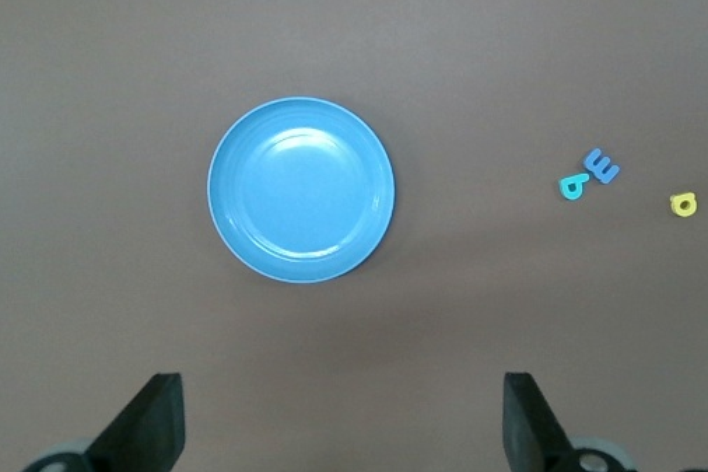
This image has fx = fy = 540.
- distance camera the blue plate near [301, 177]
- 59 centimeters
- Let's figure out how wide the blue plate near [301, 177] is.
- 20 centimeters
